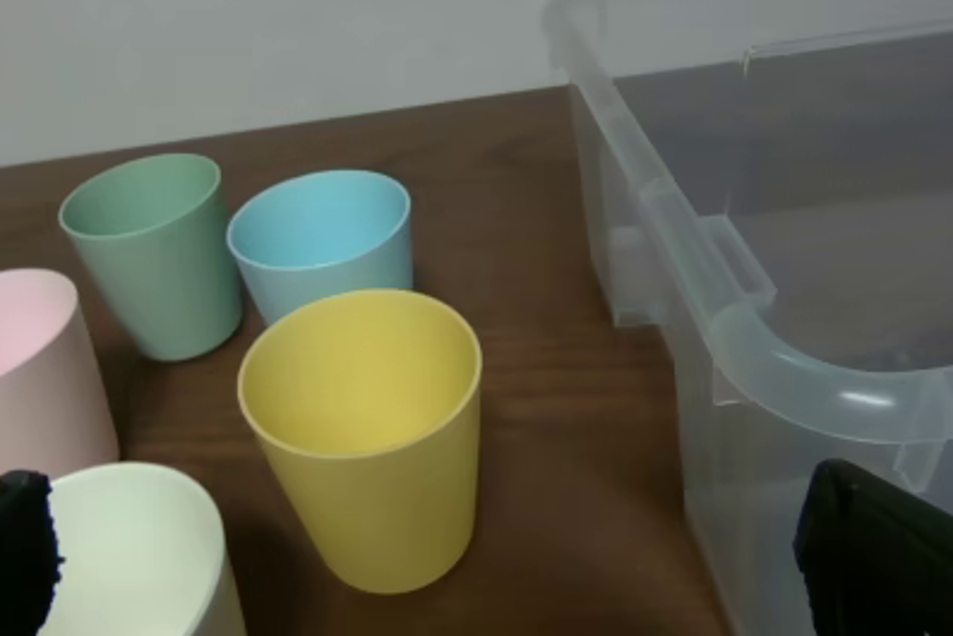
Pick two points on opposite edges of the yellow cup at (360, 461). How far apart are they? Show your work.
True size: about 10.0 cm
Opposite edges: (360, 291), (360, 586)
Apparent size = 586 - 291 = 295 px
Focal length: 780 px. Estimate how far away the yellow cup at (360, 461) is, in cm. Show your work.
Distance = focal length * true size / apparent size = 780 * 10.0 / 295 = 26.4 cm
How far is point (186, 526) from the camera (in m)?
0.21
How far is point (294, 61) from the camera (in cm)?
58.0
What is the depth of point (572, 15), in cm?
34.5
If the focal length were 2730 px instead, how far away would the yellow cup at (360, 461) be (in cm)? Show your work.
Distance = focal length * true size / apparent size = 2730 * 10.0 / 295 = 92.5 cm
